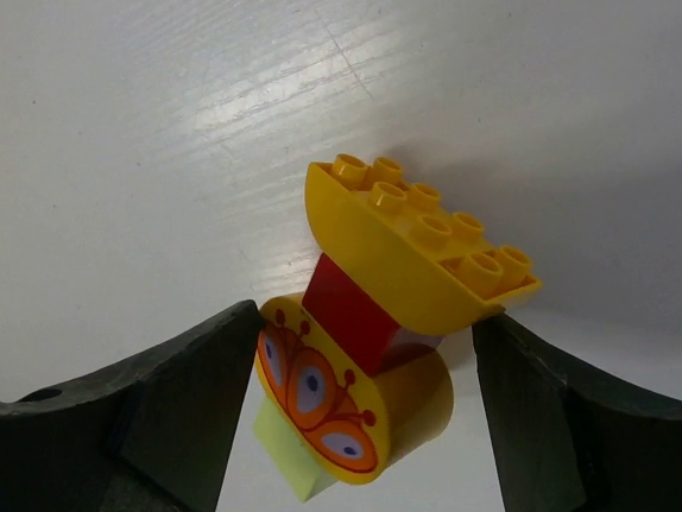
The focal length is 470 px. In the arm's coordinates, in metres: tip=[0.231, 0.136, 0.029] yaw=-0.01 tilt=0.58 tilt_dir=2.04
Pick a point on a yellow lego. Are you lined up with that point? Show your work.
Yellow lego: pixel (423, 259)
Going straight down, the gripper lands at: (364, 314)
Error right in the image ≈ 0.026 m
Error up in the image ≈ 0.034 m
Image right, in the arm's axes = (cos(yaw), sin(yaw)) = (cos(-0.01), sin(-0.01)) = (1.000, -0.010)
Image up, in the arm's axes = (-sin(yaw), cos(yaw)) = (0.010, 1.000)
Move = error right × image right + error up × image up = 0.026 × (1.000, -0.010) + 0.034 × (0.010, 1.000) = (0.026, 0.034) m
Target = tip + move = (0.231, 0.136) + (0.026, 0.034) = (0.257, 0.170) m
Length of the move = √(0.026² + 0.034²) = 0.043 m
Lined up (within 0.02 m)? 0.043 ≥ 0.02, so no
